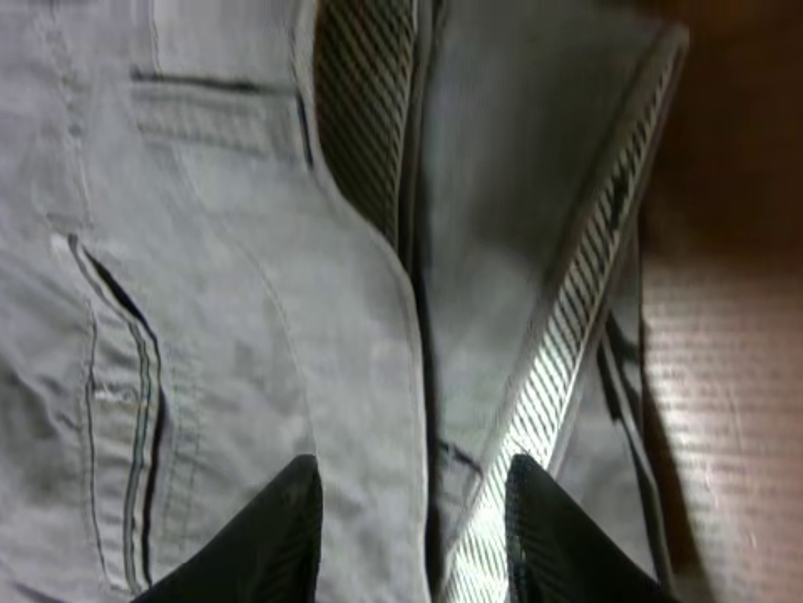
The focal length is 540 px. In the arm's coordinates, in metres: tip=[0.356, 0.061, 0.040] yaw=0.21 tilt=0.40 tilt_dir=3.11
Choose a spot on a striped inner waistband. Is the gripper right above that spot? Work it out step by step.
Striped inner waistband: pixel (556, 386)
Where the gripper would land: (477, 397)
Error right in the image: about 0.018 m
Error up in the image: about 0.006 m
Image right, in the arm's axes = (cos(yaw), sin(yaw)) = (cos(0.21), sin(0.21)) = (0.978, 0.208)
Image up, in the arm's axes = (-sin(yaw), cos(yaw)) = (-0.208, 0.978)
Move = error right * image right + error up * image up = 0.018 * (0.978, 0.208) + 0.006 * (-0.208, 0.978) = (0.016, 0.010) m
New position = tip + move = (0.356, 0.061) + (0.016, 0.010) = (0.372, 0.071) m
Length of the move = sqrt(0.016^2 + 0.010^2) = 0.019 m
Lined up (within 0.02 m)? 0.019 < 0.02, so yes
